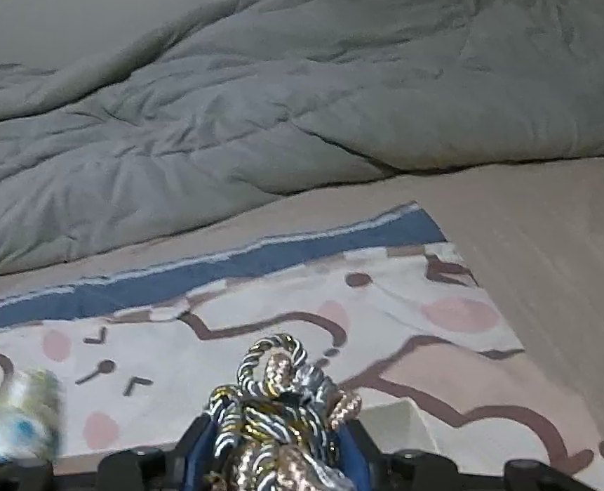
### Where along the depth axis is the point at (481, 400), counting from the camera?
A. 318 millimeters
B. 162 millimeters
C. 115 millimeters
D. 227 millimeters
A. 318 millimeters

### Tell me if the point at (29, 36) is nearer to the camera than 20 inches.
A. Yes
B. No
B. No

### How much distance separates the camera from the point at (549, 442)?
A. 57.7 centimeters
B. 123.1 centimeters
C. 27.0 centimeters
C. 27.0 centimeters

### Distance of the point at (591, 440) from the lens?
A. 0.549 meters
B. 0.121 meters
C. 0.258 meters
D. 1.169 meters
C. 0.258 meters

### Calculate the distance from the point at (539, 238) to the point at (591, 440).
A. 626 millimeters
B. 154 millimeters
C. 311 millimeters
C. 311 millimeters

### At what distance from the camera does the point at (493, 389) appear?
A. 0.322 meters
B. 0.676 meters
A. 0.322 meters

